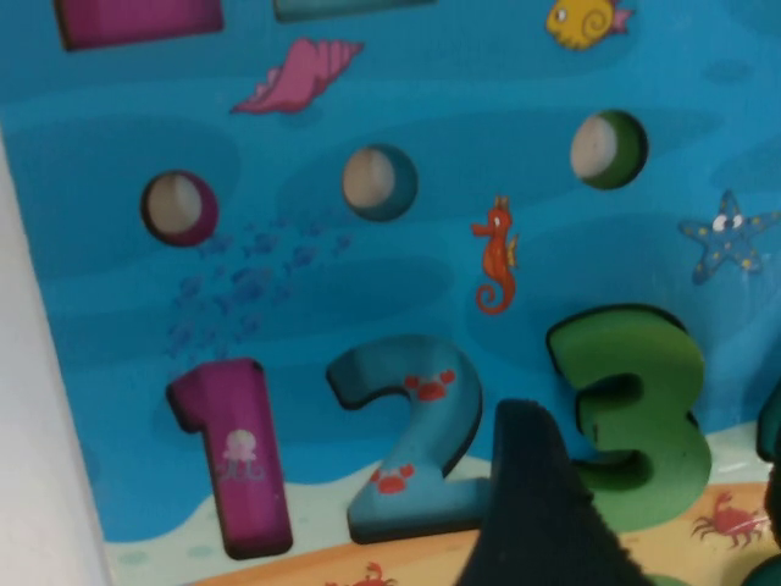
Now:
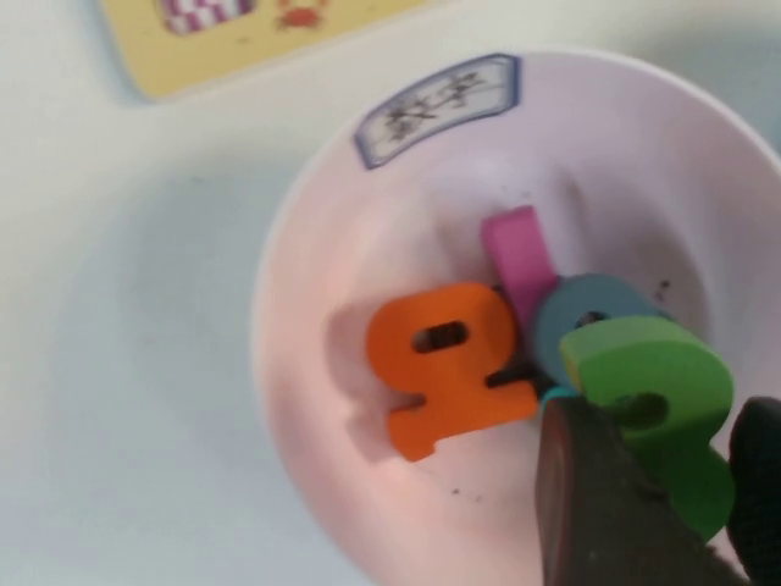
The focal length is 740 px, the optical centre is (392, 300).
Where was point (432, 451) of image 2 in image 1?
out of view
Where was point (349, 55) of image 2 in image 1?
out of view
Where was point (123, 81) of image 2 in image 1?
out of view
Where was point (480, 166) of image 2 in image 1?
out of view
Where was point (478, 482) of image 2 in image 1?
out of view
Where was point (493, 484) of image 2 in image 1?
out of view
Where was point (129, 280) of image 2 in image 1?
out of view
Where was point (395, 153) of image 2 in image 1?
out of view
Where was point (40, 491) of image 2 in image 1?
out of view
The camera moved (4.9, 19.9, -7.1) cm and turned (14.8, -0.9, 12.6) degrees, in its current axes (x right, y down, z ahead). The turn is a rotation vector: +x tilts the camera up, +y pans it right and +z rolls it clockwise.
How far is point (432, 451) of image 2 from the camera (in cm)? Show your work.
In image 1: out of view, so can't triangulate
Depth: about 18.1 cm
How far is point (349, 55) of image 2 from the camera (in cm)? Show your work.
In image 1: out of view, so can't triangulate
Depth: about 19.6 cm
